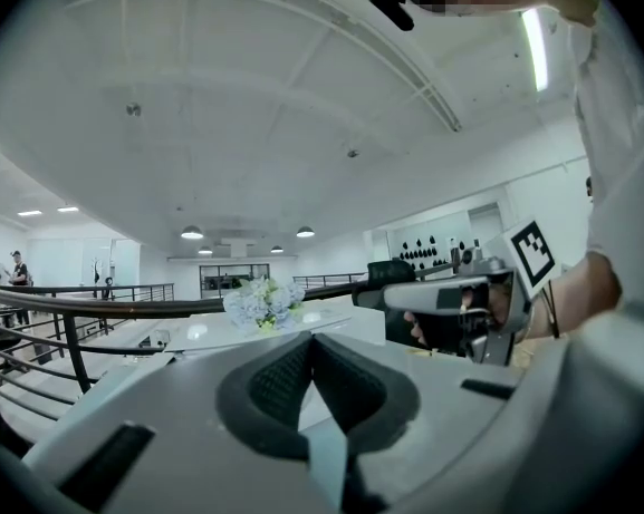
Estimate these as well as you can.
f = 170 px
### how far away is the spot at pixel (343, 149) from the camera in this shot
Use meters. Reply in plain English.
In this image, the depth of the spot at pixel (343, 149) is roughly 3.111 m.

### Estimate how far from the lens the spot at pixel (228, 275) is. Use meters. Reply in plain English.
Seen from the camera, the spot at pixel (228, 275) lies at a depth of 5.948 m.

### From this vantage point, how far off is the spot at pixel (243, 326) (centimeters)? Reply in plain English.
The estimated depth of the spot at pixel (243, 326) from the camera is 27.5 cm.

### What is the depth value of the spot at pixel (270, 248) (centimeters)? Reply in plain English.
The estimated depth of the spot at pixel (270, 248) from the camera is 654.0 cm.

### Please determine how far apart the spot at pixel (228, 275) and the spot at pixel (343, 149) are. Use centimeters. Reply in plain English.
In the real scene, the spot at pixel (228, 275) and the spot at pixel (343, 149) are separated by 577.9 cm, point to point.

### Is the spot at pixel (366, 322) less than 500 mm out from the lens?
Yes.

